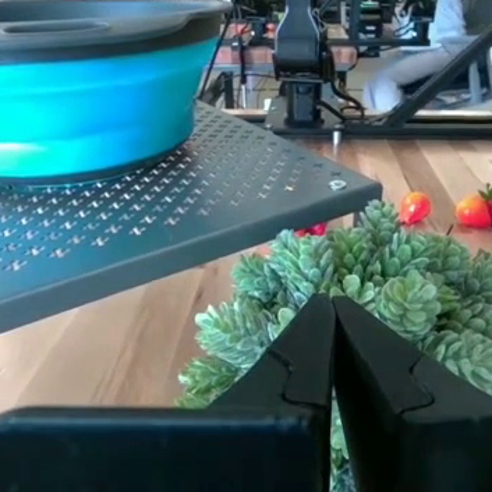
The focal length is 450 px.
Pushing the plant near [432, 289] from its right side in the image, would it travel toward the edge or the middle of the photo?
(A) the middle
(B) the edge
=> A
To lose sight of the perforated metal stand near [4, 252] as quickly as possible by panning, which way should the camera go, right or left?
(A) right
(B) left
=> A
